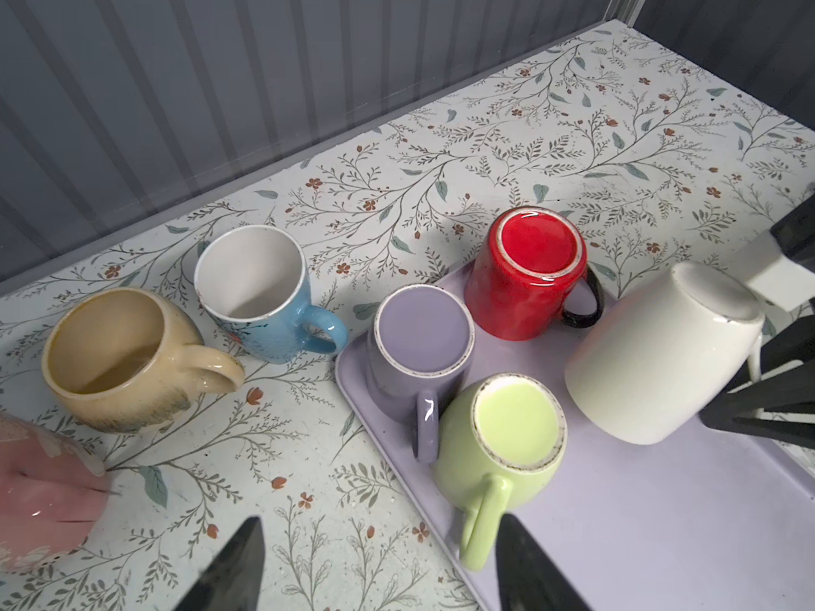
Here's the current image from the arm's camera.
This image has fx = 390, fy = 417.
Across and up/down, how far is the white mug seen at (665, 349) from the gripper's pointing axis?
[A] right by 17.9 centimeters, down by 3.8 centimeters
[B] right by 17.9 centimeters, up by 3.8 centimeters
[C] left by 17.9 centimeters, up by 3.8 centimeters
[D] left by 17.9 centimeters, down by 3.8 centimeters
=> [A]
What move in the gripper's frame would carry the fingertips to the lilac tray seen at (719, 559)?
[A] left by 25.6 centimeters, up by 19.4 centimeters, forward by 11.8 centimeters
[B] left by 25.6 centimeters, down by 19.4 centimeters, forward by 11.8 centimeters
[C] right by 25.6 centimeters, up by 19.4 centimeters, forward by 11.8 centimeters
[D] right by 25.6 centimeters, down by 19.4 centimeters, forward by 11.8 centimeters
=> [D]
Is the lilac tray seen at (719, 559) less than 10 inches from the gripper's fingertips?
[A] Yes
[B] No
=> [B]
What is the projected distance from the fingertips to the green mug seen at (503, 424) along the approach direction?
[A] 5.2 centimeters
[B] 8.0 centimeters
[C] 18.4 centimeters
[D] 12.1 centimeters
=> [D]
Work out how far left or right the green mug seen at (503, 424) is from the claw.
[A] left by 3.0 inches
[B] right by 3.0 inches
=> [B]
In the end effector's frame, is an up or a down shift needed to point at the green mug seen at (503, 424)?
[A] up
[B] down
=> [B]
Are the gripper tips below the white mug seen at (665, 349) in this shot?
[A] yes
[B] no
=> [A]
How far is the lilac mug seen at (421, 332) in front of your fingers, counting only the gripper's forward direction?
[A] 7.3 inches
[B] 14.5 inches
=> [A]
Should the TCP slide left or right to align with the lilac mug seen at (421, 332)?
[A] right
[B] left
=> [A]
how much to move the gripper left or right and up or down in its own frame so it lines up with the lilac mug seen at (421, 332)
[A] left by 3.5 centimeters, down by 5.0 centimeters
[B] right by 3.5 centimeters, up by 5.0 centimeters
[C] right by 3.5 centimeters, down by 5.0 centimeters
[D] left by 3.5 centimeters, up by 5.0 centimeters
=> [C]
